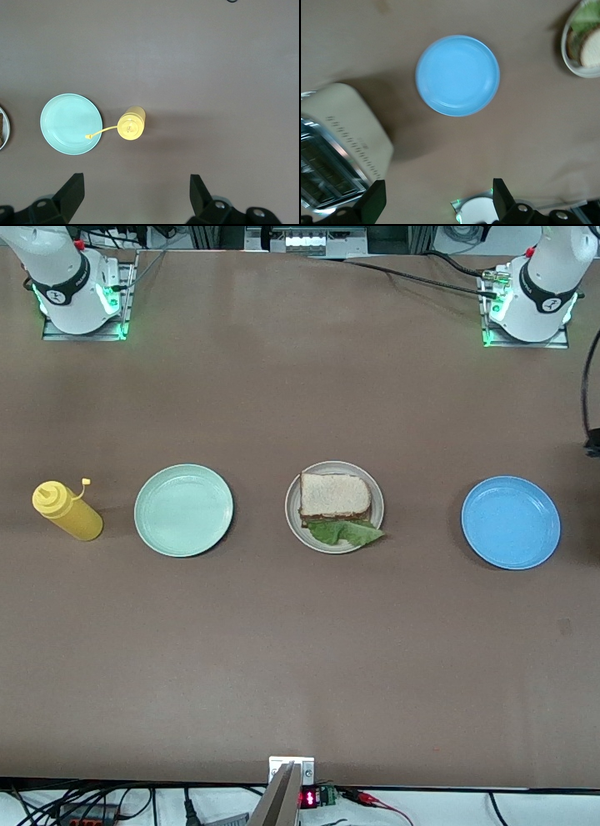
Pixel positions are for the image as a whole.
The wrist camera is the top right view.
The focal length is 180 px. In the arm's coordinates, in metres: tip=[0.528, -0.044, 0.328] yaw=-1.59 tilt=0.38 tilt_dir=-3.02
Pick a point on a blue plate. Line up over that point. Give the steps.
Blue plate: at (457, 75)
Going straight down, the gripper lands at: (440, 81)
Gap right in the image ≈ 0.044 m
Gap up in the image ≈ 0.014 m
Image right, in the arm's axes = (cos(yaw), sin(yaw)) = (cos(-1.59), sin(-1.59)) = (-0.019, -1.000)
Image up, in the arm's axes = (-sin(yaw), cos(yaw)) = (1.000, -0.019)
Move = gap right × image right + gap up × image up = 0.044 × (-0.019, -1.000) + 0.014 × (1.000, -0.019) = (0.013, -0.044) m
New position = tip + move = (0.528, -0.044) + (0.013, -0.044) = (0.541, -0.088) m
Length of the move = √(0.013² + (-0.044)²) = 0.046 m
Lined up to begin with (within 0.02 m)? 0.046 ≥ 0.02, so no
